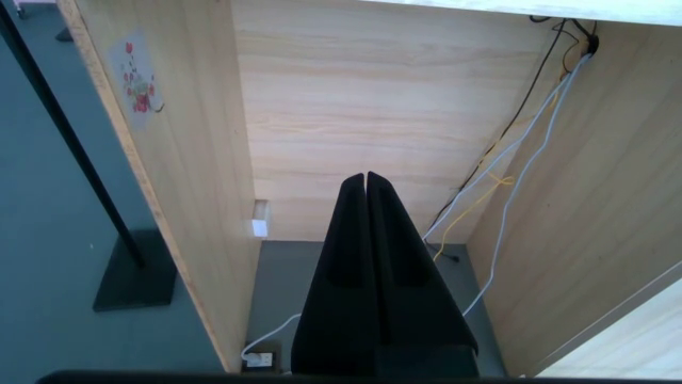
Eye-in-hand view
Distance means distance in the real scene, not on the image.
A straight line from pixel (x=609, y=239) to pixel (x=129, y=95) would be 82 cm long.
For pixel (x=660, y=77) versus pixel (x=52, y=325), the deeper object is pixel (x=52, y=325).
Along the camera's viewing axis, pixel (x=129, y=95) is 35 cm out.
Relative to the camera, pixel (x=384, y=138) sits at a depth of 92 cm.
